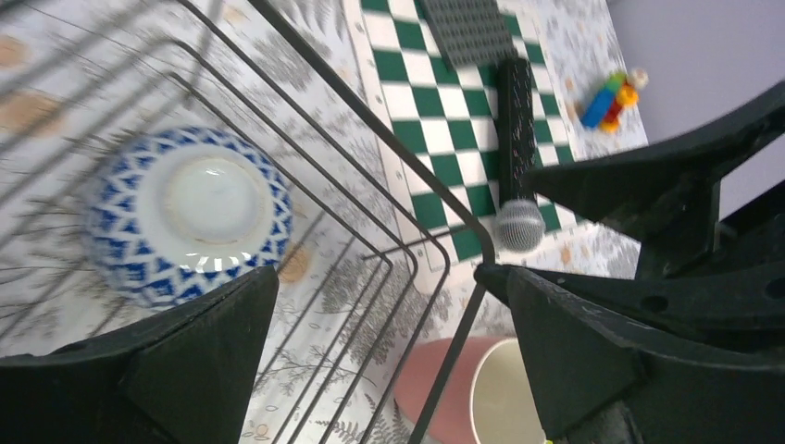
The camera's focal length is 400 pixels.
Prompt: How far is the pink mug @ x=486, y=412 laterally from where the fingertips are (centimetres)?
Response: right: 7.6 cm

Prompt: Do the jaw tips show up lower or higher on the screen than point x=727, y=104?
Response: lower

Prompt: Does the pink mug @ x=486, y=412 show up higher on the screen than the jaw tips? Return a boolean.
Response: false

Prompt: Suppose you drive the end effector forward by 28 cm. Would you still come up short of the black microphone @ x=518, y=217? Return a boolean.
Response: false

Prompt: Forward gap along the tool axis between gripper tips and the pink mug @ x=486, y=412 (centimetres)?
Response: 0.8 cm

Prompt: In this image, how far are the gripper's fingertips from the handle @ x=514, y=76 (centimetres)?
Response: 38.8 cm

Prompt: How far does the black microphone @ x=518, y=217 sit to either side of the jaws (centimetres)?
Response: right: 12.5 cm

